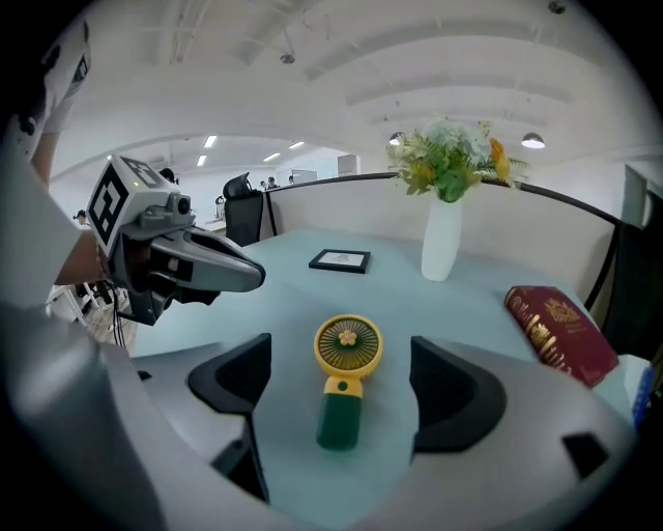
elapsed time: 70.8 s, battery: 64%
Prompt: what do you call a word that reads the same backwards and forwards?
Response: a palindrome

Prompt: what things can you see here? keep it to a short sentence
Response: there's a yellow and green handheld fan, a white vase of flowers, a dark red book, a small black frame and some gripper parts.

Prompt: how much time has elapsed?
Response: 70.8 seconds have elapsed.

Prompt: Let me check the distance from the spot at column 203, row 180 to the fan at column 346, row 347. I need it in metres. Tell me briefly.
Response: Estimated: 6.491 meters.

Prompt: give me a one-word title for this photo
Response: tabletop

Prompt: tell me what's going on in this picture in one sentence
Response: a wide-angle view from a gripper looks over a pale blue table with a few items on it, while a person holds another gripper off to the left.

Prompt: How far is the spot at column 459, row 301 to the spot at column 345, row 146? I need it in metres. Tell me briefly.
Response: 4.888 meters

